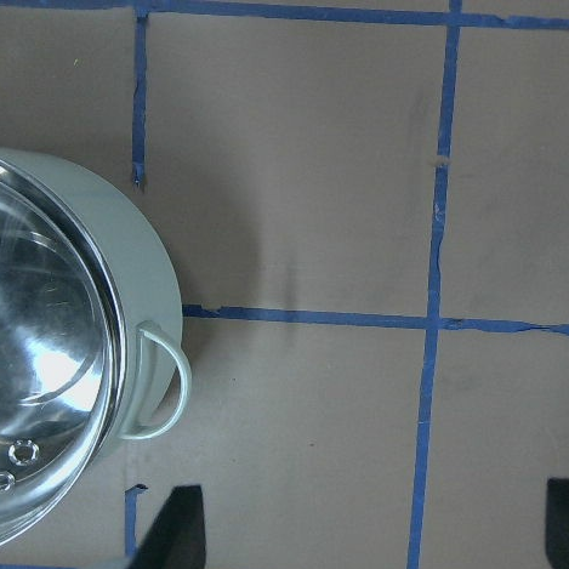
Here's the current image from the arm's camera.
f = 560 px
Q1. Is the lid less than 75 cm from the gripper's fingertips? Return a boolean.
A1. True

